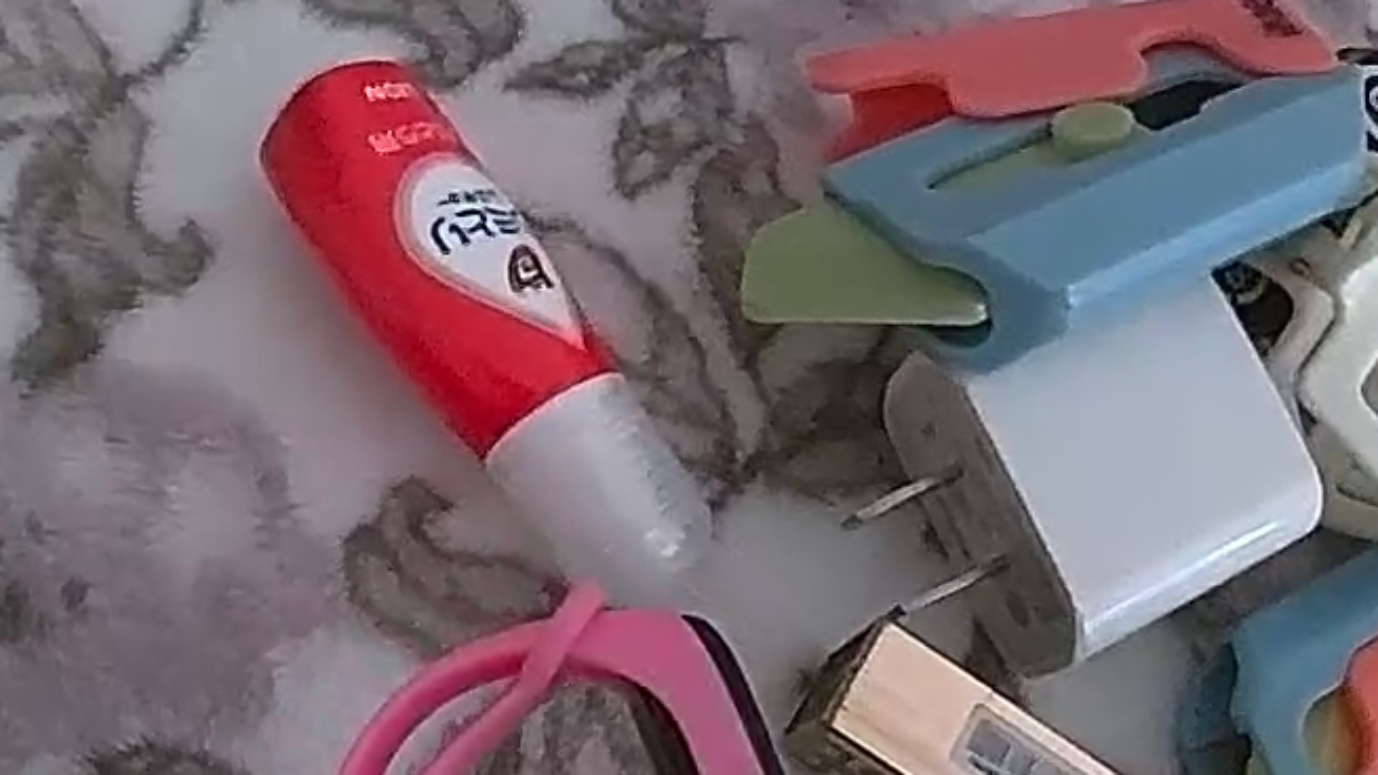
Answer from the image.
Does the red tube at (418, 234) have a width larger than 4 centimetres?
no
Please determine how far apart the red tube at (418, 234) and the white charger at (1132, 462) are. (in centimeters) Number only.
8.8
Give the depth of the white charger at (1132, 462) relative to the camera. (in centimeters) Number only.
14.2
